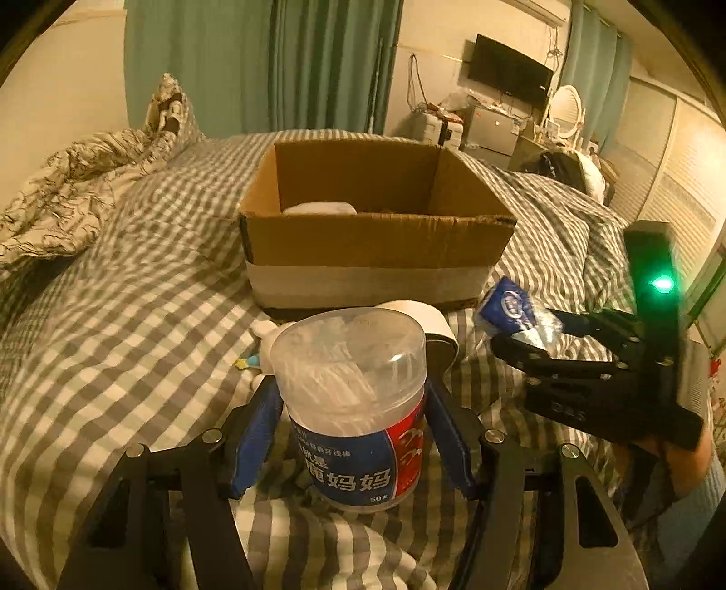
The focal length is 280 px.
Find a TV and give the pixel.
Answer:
(507, 73)

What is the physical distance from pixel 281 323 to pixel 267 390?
0.460 ft

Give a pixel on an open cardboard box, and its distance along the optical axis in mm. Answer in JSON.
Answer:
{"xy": [376, 223], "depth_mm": 180}

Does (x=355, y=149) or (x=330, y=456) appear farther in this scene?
(x=355, y=149)

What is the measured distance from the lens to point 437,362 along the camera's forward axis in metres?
0.22

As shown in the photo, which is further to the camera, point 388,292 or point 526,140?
point 526,140

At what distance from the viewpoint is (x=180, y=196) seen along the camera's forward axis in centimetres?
32.5

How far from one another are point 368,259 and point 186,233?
231 mm

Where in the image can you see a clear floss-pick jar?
[351, 400]

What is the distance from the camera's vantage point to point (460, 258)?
0.698 ft

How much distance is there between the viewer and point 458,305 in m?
0.27

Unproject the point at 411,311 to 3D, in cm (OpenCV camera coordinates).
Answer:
(4.0, 0.1, 18.8)

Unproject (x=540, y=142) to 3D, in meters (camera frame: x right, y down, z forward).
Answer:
(1.510, -1.345, 1.554)

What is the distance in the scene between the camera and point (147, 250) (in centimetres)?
21.6

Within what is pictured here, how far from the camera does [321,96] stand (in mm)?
1711

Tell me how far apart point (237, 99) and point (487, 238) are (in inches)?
66.42

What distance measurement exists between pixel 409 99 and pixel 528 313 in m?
2.24

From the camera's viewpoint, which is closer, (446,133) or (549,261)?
(549,261)

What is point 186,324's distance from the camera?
161mm

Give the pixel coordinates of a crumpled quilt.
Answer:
[76, 186]

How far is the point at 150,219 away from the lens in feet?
0.88
